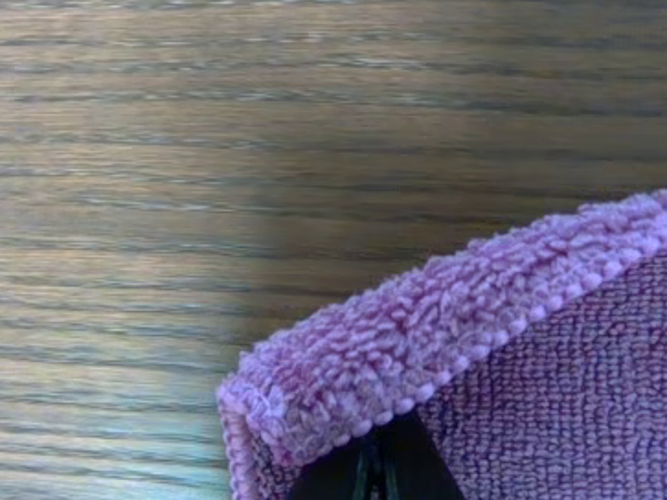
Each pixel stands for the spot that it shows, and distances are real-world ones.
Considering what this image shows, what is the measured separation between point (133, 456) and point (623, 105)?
0.332 feet

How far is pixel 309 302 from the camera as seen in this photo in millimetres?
101

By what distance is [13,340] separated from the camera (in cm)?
11.0

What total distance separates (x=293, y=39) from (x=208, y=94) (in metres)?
0.017

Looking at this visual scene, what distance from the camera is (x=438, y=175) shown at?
0.097m

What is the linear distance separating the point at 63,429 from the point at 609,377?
0.302 ft

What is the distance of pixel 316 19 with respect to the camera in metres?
0.100

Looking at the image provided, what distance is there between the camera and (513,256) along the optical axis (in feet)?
0.276

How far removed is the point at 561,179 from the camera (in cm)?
9.4

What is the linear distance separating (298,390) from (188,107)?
0.177ft

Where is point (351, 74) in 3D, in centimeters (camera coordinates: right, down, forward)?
(0.3, -3.0, 9.9)

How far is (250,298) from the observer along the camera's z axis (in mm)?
103

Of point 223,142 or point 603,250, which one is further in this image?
point 223,142

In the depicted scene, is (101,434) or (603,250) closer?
(603,250)

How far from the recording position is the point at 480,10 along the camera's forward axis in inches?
3.76

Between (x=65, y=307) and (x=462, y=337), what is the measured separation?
70 millimetres

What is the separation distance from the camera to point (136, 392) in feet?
0.349

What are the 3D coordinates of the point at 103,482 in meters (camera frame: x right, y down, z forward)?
(-0.040, 0.040, 0.108)

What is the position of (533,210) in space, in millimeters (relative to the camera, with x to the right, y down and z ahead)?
(33, -6, 95)

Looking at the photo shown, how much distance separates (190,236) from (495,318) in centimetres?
5.4
